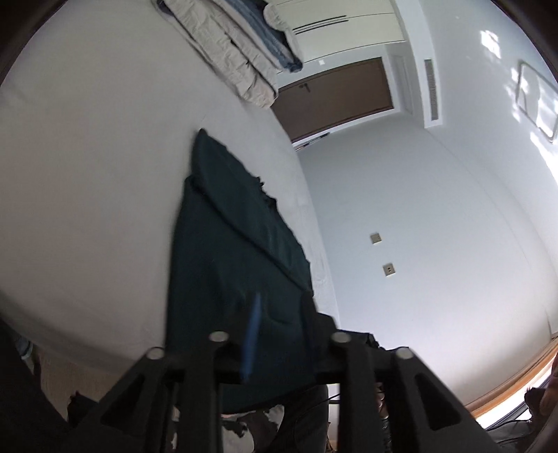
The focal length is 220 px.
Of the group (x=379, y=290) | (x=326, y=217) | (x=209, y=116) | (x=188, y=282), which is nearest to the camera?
(x=188, y=282)

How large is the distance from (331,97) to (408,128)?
4.112 feet

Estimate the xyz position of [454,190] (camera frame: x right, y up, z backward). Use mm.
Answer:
(1809, 518, -1605)

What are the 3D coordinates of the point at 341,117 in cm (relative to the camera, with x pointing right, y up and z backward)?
(102.0, 199.8, -292.4)

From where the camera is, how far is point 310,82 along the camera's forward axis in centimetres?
246.5

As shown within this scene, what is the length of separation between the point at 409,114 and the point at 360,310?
305.8cm

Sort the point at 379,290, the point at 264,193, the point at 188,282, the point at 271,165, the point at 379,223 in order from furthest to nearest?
1. the point at 379,223
2. the point at 379,290
3. the point at 271,165
4. the point at 264,193
5. the point at 188,282

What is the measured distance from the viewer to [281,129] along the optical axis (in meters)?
1.50

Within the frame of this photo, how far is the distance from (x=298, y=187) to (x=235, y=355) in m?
1.13

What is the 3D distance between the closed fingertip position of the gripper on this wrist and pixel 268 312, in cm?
27.0

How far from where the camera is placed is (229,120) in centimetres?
54.8

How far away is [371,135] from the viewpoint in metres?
2.61

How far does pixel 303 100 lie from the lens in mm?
2713

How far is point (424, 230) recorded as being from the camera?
1.61 meters

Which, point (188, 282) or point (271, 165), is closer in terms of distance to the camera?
point (188, 282)

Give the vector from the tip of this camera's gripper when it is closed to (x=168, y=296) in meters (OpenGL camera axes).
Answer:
(-0.123, -0.027, -0.080)

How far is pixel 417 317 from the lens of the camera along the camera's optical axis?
132.5cm

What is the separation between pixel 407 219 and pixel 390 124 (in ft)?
5.91

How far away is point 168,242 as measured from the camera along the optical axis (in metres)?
0.24

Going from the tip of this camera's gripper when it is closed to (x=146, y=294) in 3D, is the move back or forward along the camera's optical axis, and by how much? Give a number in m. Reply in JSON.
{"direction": "forward", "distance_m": 0.054}

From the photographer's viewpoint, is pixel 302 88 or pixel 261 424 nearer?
pixel 261 424

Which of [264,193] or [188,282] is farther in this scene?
[264,193]

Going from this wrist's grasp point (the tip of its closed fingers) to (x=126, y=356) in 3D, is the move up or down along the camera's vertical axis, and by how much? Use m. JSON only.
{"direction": "down", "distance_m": 0.078}

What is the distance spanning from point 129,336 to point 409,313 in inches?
69.03

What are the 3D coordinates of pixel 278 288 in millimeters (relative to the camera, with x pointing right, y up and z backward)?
(0, -102, -458)

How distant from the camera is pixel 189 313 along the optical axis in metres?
0.22

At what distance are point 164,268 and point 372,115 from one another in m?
3.72
